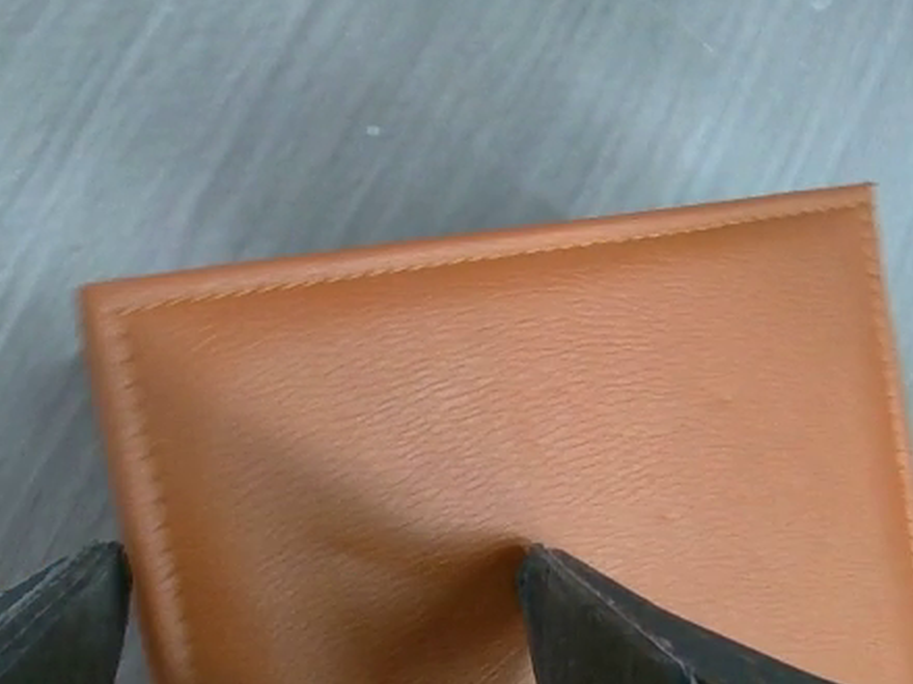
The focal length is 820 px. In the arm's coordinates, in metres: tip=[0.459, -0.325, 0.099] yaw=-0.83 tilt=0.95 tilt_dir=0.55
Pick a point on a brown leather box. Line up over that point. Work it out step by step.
Brown leather box: pixel (656, 394)
Going straight down, the gripper lands at: (323, 559)
Offset right in the picture ≈ 0.063 m
Offset up in the picture ≈ 0.032 m
Picture right, in the arm's axes = (cos(yaw), sin(yaw)) = (cos(-0.83), sin(-0.83)) = (0.675, -0.738)
Picture up, in the arm's axes = (-sin(yaw), cos(yaw)) = (0.738, 0.675)
Move = offset right * picture right + offset up * picture up = 0.063 * (0.675, -0.738) + 0.032 * (0.738, 0.675) = (0.066, -0.025) m
Goal = tip + move = (0.459, -0.325) + (0.066, -0.025) = (0.525, -0.350) m
Distance to move = sqrt(0.066^2 + (-0.025)^2) = 0.071 m
Lined up to begin with (within 0.02 m)? 0.071 >= 0.02, so no
